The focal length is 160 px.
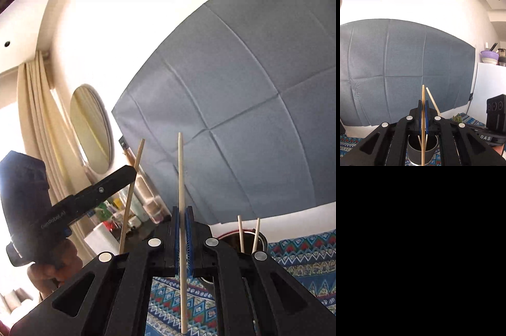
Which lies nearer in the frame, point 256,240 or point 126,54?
point 256,240

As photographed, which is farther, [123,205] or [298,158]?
[123,205]

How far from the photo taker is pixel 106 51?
1.719 ft

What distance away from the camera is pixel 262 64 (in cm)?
24.2

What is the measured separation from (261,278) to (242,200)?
0.42m

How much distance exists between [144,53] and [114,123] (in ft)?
1.20

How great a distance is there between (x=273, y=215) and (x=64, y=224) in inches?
18.99

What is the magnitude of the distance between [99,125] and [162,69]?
1.614 feet

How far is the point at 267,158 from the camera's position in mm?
328

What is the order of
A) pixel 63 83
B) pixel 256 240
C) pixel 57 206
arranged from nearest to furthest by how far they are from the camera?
pixel 57 206 < pixel 256 240 < pixel 63 83

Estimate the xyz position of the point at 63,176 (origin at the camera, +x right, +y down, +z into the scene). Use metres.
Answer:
(-0.764, 0.061, 0.979)

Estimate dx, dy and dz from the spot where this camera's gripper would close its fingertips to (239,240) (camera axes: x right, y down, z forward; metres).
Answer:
(0.099, 0.073, 0.080)

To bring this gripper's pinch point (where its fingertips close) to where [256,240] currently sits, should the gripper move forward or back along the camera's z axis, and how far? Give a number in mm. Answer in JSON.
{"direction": "forward", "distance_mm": 46}

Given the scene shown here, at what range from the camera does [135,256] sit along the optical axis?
68 mm

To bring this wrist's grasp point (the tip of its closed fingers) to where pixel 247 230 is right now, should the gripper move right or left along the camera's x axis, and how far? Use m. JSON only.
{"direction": "right", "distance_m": 0.106}

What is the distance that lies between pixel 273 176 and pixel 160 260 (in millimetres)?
376

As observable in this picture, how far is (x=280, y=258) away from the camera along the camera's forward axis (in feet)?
0.79

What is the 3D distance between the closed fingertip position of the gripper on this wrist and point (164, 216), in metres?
0.61

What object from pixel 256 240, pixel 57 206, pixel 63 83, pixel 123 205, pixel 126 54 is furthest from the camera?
pixel 63 83

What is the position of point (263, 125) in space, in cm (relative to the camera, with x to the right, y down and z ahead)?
(21.4, -9.7, 30.4)

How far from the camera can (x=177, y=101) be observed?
1.415 feet

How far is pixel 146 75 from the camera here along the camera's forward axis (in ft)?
1.50

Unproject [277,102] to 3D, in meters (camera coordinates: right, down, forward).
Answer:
(0.230, -0.142, 0.260)

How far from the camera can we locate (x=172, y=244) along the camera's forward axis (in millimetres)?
79

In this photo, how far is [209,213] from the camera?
542mm

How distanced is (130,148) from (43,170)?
1.729ft

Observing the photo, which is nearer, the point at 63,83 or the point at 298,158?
the point at 298,158
